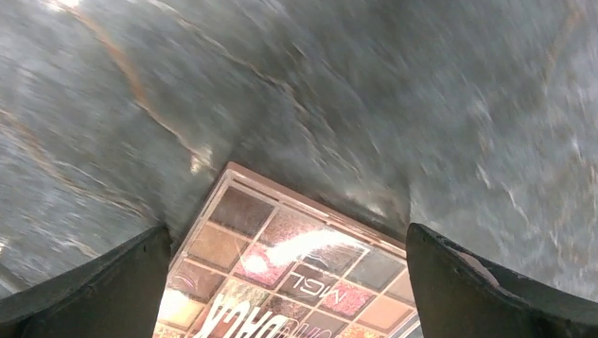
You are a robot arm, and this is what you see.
Point x=332, y=100 is at a depth of 126mm.
For point x=250, y=12 versus point x=36, y=233, the deeper object is point x=36, y=233.
In this image, the depth of point x=579, y=320 is roughly 66mm.
The z-distance from the camera to point x=395, y=9 is 114mm.
